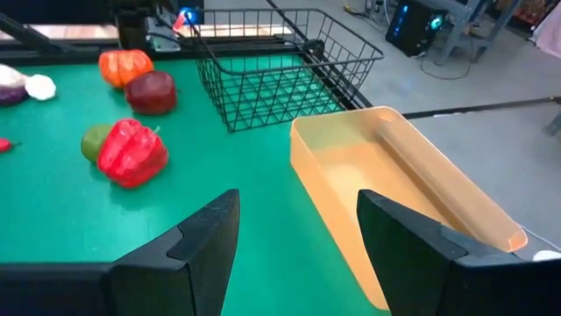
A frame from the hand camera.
foreground pick, the red apple-like toy fruit at 151,93 vs the red lumpy pepper at 133,157 = the red lumpy pepper
the red apple-like toy fruit at 151,93 measured width = 7.3cm
estimated width of the red lumpy pepper at 133,157 = 7.1cm
